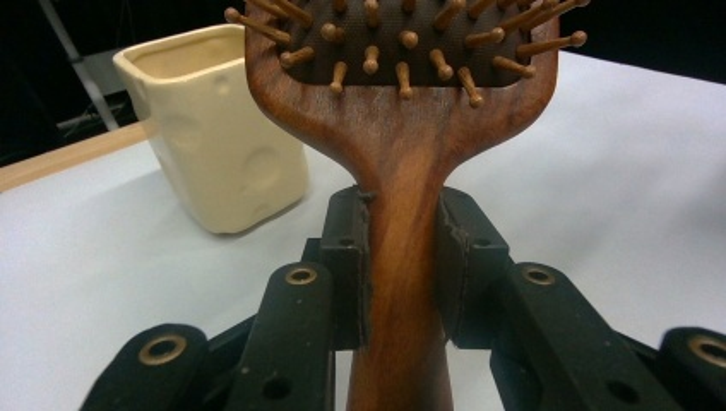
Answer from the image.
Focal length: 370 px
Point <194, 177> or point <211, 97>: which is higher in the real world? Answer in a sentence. It's point <211, 97>.
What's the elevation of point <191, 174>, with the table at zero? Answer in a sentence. It's 5.8 centimetres up.
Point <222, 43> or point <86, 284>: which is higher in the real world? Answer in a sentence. It's point <222, 43>.
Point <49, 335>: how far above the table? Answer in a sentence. It's 0.0 centimetres up.
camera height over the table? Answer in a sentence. It's 17.8 centimetres up.
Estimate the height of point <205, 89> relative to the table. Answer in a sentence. Its height is 10.4 centimetres.
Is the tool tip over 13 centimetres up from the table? No.
